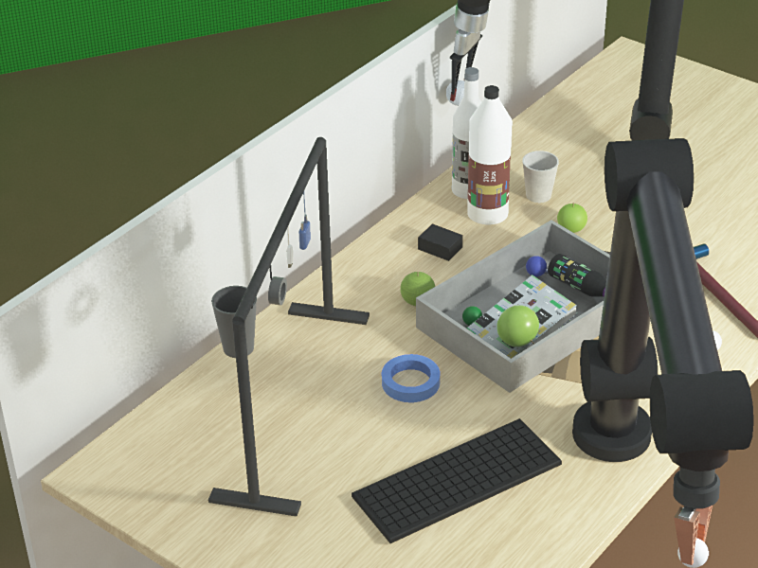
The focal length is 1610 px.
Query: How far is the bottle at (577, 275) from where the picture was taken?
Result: 10.5 feet
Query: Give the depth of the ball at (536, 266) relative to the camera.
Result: 10.7 feet
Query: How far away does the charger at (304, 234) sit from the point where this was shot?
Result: 9.5 feet
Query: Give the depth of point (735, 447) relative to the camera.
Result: 7.1 feet
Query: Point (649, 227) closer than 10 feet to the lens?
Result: yes
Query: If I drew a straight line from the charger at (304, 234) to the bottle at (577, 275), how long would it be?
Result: 2.0 feet
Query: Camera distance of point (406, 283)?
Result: 10.5 feet
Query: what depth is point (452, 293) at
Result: 10.4 feet
